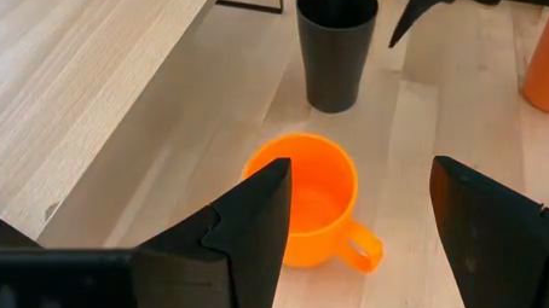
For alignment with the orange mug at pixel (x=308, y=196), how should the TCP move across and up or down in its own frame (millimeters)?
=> Move 24 mm left and 151 mm down.
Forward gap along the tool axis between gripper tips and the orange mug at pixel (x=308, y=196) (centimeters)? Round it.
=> About 23 cm.
